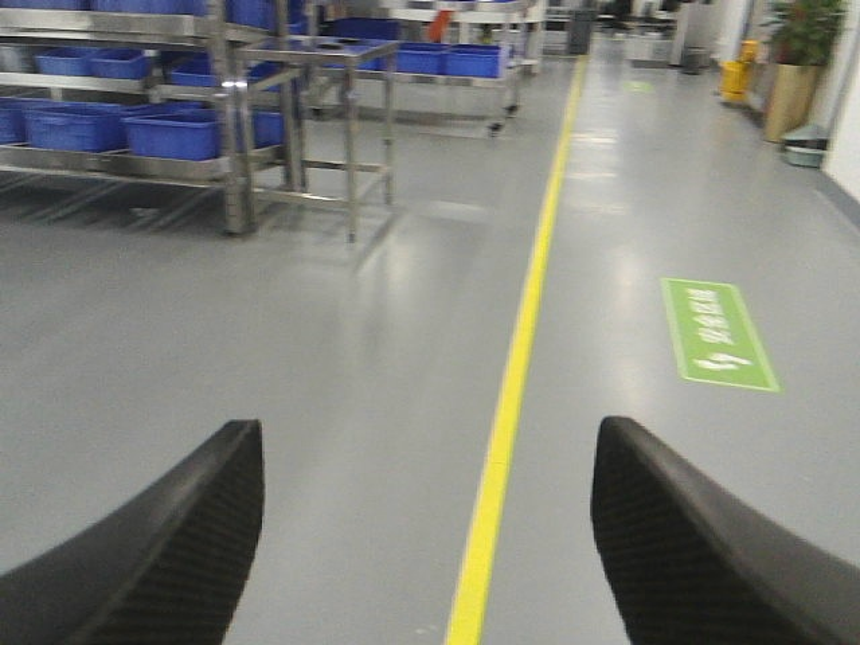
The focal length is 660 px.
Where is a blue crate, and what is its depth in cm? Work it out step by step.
Pixel: (186, 135)
Edges: (130, 142), (218, 133)
Size in pixels = sqrt((218 - 130)**2 + (142 - 133)**2) = 88 px
Physical size ~ 36.7 cm
Depth = focal length * physical size / size in pixels = 660 * 36.7 / 88 = 275.3 cm
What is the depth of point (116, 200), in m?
3.45
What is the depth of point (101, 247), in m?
2.88
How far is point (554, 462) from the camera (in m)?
1.68
